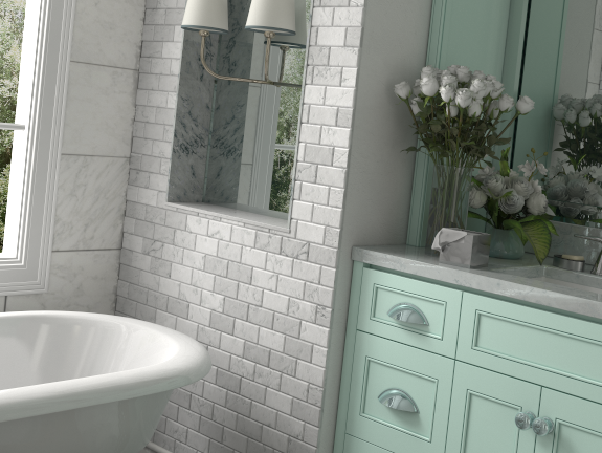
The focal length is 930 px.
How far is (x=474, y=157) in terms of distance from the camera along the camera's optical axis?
307 cm

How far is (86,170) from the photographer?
12.3 ft

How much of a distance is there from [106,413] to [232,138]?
4.47 feet

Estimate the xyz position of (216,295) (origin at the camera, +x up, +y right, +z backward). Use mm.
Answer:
(-254, -317, -3522)

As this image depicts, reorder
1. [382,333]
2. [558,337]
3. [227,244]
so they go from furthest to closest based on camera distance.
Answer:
1. [227,244]
2. [382,333]
3. [558,337]

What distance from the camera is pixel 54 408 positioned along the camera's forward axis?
252 centimetres

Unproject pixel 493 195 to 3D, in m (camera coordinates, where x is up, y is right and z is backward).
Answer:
(0.10, 0.65, -3.11)

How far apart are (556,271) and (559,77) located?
746 millimetres

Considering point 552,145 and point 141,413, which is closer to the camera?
point 141,413

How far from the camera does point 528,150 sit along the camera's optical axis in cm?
348

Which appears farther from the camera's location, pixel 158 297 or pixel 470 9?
pixel 158 297

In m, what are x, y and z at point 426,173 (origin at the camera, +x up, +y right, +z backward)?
(0.19, 0.45, -3.28)

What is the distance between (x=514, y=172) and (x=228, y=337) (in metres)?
1.20

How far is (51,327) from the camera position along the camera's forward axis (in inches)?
133

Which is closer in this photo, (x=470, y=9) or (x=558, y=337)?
(x=558, y=337)

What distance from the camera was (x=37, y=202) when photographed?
3.63 m

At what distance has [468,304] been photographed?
2.82 m

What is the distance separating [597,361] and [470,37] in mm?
1347

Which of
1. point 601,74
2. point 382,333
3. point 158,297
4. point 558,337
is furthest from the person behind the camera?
point 158,297

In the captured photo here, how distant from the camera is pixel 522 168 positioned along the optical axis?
3.20 metres

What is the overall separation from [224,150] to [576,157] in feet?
4.53

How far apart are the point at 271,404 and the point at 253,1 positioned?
4.63ft

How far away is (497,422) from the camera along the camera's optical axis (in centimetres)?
277
